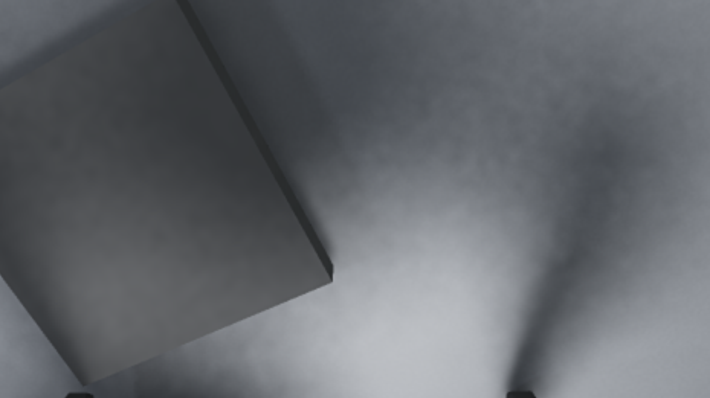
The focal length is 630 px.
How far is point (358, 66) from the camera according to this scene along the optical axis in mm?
116

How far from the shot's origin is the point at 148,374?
0.459 feet

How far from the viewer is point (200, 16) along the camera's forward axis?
0.368 feet

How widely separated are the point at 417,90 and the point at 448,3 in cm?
1.6

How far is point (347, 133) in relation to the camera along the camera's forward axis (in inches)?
4.72

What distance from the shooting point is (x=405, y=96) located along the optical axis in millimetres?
118

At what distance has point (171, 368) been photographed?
0.457 ft

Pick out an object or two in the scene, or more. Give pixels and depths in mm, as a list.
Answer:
- tile (127,194): 117 mm

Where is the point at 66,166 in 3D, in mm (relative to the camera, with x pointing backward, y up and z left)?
(-115, 6, 54)

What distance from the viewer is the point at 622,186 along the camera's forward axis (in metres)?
0.124

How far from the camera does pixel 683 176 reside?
123mm

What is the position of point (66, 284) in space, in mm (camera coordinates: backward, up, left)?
(-124, -17, 58)
